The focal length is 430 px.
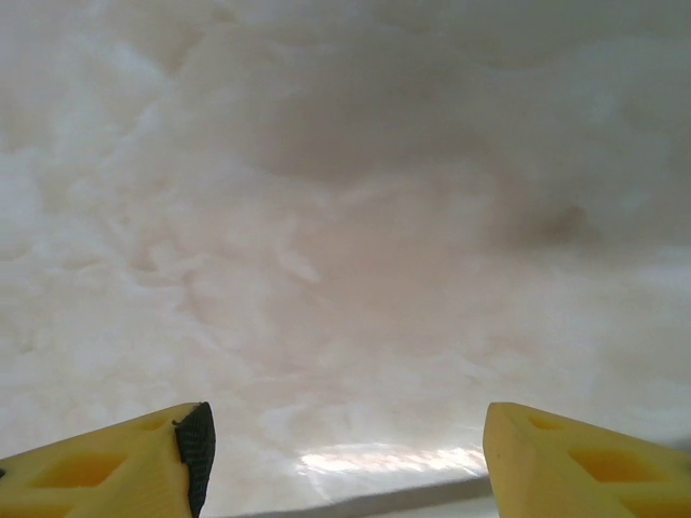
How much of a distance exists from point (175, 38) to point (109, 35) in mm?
29

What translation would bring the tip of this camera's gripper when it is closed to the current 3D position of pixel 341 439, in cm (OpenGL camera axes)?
(-0.2, -3.1, -6.7)

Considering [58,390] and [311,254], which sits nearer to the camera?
[311,254]

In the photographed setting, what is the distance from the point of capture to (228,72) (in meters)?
0.146

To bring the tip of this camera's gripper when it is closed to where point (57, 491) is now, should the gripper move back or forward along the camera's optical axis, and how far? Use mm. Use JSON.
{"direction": "back", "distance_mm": 35}

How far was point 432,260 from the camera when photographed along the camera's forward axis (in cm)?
13.8

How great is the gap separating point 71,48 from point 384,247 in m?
0.144

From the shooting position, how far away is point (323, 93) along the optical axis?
138mm

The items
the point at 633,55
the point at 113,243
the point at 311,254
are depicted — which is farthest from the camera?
the point at 113,243

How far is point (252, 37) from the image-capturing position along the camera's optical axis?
0.141 meters

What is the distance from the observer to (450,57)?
0.411 feet

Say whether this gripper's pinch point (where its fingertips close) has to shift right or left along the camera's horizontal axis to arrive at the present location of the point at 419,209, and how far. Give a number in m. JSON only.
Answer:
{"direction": "right", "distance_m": 0.023}

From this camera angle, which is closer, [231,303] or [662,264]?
[662,264]

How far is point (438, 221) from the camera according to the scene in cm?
13.5

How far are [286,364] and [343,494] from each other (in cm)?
5.7

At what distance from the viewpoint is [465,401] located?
14.4 cm

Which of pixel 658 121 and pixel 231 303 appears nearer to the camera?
pixel 658 121

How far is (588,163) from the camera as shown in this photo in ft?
0.394

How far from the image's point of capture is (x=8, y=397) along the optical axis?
21.2 cm

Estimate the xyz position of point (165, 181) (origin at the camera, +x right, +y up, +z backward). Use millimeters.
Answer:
(-69, 31, -162)

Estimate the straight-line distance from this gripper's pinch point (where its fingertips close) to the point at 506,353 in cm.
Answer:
6.8

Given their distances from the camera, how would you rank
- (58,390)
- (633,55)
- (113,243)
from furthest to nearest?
(58,390) → (113,243) → (633,55)

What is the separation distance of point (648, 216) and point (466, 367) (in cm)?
7.0

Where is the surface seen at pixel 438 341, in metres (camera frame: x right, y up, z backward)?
(0.031, -0.026, -0.143)

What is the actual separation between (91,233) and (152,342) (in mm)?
53

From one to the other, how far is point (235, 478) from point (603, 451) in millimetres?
153

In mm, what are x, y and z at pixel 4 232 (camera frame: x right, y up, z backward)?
(-155, 14, -191)
